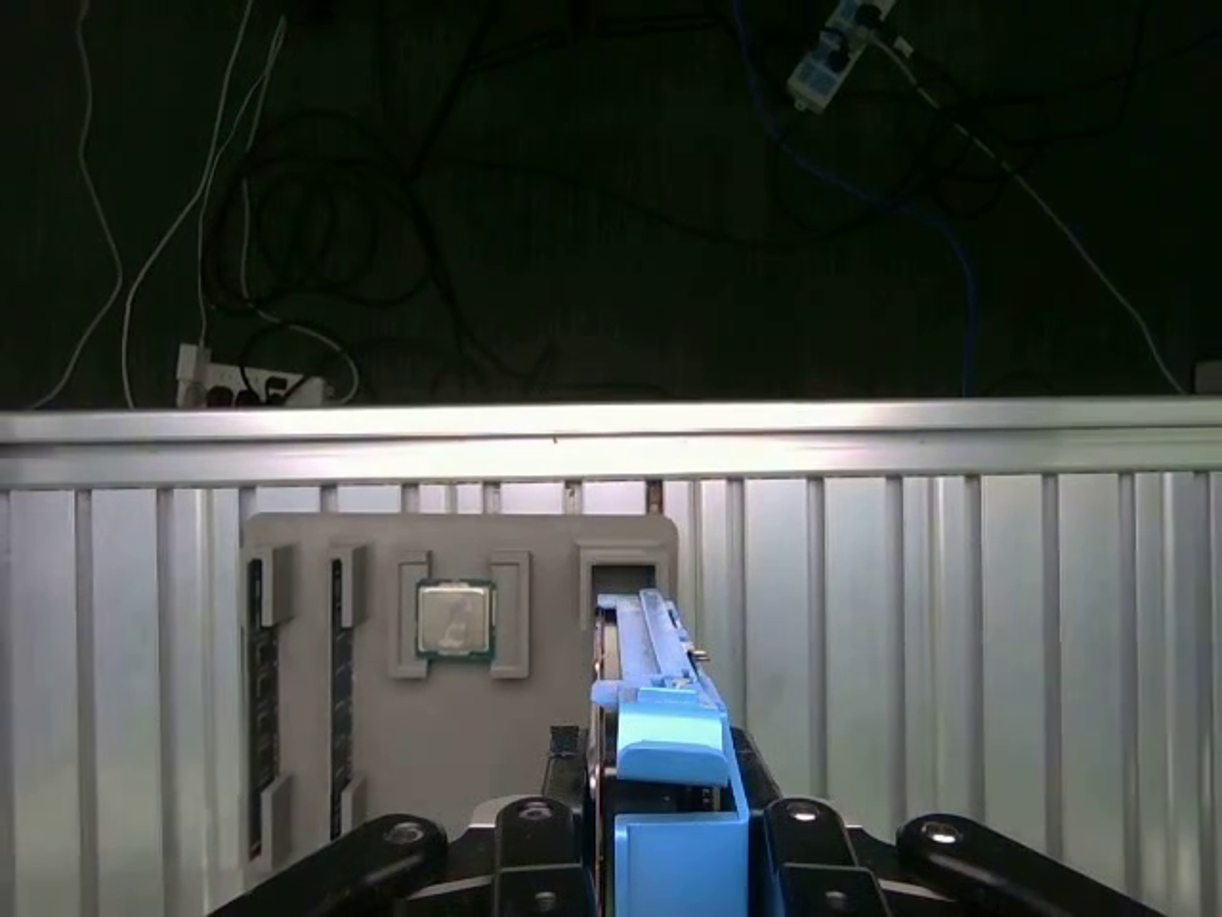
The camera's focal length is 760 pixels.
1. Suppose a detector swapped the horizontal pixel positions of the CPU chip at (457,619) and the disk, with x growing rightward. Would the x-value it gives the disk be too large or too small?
too small
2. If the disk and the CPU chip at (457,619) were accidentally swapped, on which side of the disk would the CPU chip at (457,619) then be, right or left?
right
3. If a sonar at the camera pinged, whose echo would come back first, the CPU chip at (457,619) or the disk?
the disk
